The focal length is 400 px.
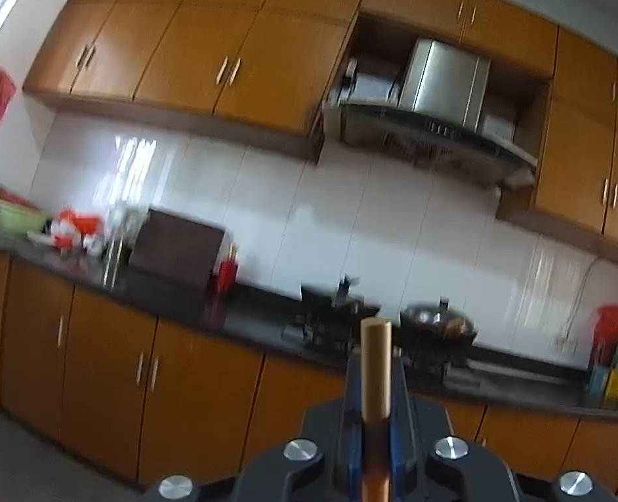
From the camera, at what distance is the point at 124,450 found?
4.149ft

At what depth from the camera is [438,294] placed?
177.0cm

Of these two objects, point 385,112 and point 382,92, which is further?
point 382,92

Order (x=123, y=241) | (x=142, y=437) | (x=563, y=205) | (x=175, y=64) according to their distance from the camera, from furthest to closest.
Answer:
(x=123, y=241), (x=175, y=64), (x=563, y=205), (x=142, y=437)

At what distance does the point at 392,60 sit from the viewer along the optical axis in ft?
5.978

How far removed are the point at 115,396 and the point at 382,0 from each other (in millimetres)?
1891

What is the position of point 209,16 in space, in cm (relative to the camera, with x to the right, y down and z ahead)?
(-47.8, -103.2, 154.3)

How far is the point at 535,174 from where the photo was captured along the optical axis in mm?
1423

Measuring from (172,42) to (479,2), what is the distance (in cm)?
137.4

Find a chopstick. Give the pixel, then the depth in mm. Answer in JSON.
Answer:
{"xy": [376, 370], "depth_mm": 89}

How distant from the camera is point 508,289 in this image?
1748 millimetres

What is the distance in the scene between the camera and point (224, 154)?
6.214ft

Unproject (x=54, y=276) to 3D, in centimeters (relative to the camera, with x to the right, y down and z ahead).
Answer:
(-98.3, 8.0, 131.8)

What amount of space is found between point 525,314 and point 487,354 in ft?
0.904

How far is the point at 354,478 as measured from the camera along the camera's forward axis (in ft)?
0.231

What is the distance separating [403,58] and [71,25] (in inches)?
69.10

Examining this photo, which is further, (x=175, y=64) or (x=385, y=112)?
(x=175, y=64)

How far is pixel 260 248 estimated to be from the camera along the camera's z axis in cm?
184.2
